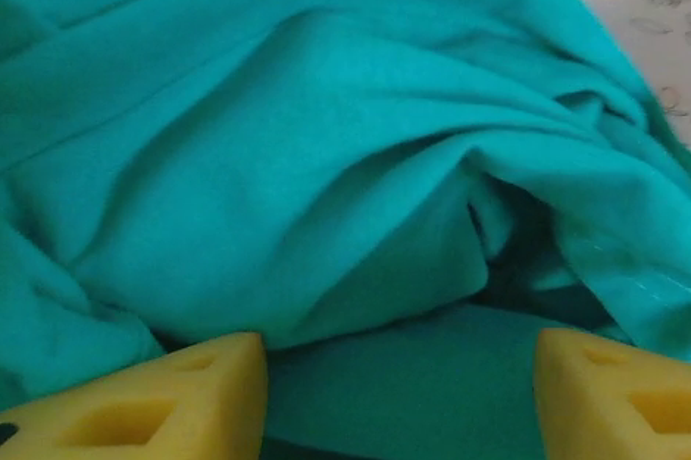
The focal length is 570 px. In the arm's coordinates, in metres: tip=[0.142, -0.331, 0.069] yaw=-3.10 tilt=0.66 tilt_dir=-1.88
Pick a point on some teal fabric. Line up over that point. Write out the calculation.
Teal fabric: pixel (240, 85)
Spot straight below the gripper: (390, 347)
Error right in the picture ~ -0.027 m
Error up in the picture ~ 0.045 m
Picture right, in the arm's axes = (cos(yaw), sin(yaw)) = (cos(-3.10), sin(-3.10)) = (-0.999, -0.042)
Picture up, in the arm's axes = (-sin(yaw), cos(yaw)) = (0.042, -0.999)
Move = error right * picture right + error up * picture up = -0.027 * (-0.999, -0.042) + 0.045 * (0.042, -0.999) = (0.029, -0.044) m
Goal = tip + move = (0.142, -0.331) + (0.029, -0.044) = (0.171, -0.375) m
Distance to move = sqrt(0.029**2 + (-0.044)**2) = 0.053 m
Already lined up (within 0.02 m)? 0.053 >= 0.02, so no
